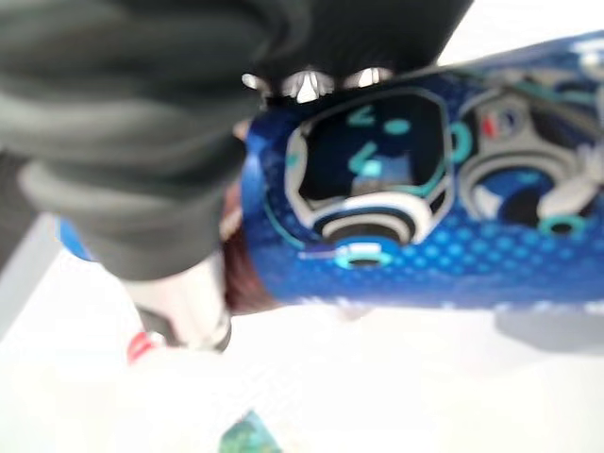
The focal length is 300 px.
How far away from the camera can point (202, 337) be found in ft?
0.291

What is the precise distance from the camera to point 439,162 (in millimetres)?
63

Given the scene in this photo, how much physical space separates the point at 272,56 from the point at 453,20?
3.9 centimetres

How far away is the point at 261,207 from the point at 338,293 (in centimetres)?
3.2

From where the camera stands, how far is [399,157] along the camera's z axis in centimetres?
6.5

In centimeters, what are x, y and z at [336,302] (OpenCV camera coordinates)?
(1.4, 1.8, 8.5)

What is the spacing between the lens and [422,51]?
0.230ft

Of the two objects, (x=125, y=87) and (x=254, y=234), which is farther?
(x=254, y=234)

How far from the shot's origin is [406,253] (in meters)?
0.071

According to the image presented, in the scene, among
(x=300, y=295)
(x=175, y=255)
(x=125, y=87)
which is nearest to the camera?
(x=125, y=87)

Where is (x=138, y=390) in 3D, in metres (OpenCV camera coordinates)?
(-0.056, 0.056, 0.112)

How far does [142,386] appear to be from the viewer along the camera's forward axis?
0.368 feet

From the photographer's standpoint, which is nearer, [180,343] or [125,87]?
[125,87]

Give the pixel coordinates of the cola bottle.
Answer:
[425, 217]

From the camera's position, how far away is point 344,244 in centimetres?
7.4

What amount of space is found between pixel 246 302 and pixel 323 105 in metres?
0.060

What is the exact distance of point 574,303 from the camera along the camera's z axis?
62mm

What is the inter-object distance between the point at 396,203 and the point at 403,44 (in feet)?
0.119
